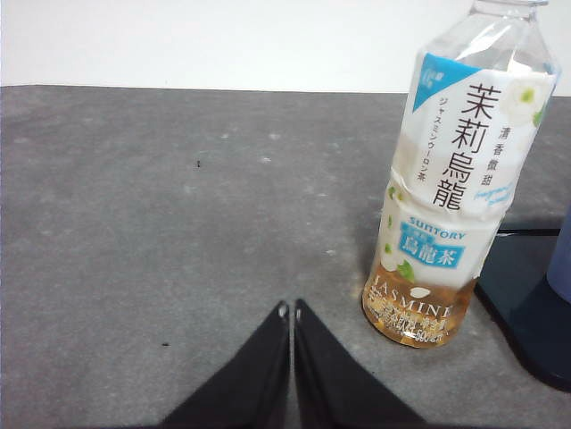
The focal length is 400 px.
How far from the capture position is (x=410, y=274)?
0.233 metres

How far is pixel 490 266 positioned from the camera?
325mm

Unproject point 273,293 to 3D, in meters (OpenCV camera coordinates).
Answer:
(-0.014, 0.056, 0.291)

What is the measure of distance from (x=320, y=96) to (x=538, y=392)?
55.1 cm

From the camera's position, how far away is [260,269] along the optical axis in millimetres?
312

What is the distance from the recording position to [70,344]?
0.804 ft

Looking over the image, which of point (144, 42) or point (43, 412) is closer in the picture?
point (43, 412)

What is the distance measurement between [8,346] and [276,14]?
0.568 m

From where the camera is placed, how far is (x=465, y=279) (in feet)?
0.752

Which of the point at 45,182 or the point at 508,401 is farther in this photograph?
the point at 45,182

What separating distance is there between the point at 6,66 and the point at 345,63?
1.753ft

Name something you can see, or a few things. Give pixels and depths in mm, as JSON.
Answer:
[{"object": "tray", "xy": [527, 313], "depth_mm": 284}]

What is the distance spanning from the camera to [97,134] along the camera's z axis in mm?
498

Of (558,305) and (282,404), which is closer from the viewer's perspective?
(282,404)

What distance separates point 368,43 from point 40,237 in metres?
0.563

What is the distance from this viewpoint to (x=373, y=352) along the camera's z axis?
9.99 inches

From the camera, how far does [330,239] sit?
351 millimetres

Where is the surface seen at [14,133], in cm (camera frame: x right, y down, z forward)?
(-33.2, -9.8, 48.6)
